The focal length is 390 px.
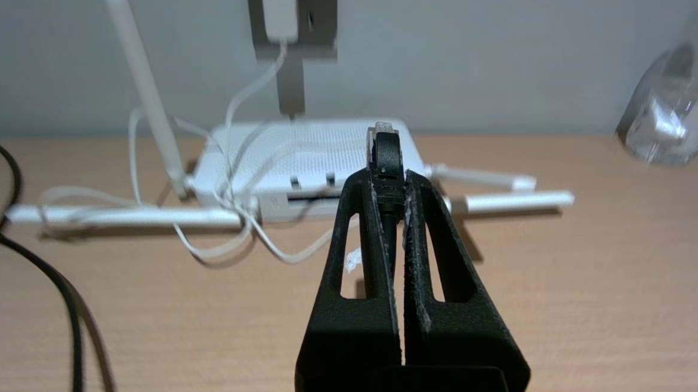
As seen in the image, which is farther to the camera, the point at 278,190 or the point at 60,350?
the point at 278,190

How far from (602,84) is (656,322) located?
0.300 meters

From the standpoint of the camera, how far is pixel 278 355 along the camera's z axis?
0.769ft

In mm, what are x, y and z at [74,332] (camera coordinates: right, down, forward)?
(-173, 86, 244)

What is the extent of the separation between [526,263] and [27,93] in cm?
51.8

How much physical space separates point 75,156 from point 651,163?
625 mm

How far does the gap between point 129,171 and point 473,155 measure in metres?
0.362

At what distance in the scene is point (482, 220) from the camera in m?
0.338

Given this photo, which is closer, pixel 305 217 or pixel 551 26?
pixel 305 217

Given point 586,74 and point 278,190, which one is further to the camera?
point 586,74

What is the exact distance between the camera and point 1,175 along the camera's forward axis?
1.281 ft

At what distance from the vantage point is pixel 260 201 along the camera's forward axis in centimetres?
32.0

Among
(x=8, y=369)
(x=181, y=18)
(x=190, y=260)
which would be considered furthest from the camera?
(x=181, y=18)

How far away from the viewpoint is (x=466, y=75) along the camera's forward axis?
0.429 m

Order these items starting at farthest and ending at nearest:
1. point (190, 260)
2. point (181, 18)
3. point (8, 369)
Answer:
1. point (181, 18)
2. point (190, 260)
3. point (8, 369)

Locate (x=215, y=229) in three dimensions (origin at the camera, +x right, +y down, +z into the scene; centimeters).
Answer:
(-11.0, 2.8, 32.2)

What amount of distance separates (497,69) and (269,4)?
0.250 meters

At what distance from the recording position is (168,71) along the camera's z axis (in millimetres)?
409

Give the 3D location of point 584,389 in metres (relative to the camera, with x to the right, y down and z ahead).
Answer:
(0.134, 0.111, 0.215)

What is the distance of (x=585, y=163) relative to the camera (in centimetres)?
41.7

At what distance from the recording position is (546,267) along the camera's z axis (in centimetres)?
29.3

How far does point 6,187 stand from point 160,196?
0.512ft

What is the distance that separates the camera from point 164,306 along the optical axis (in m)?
0.263
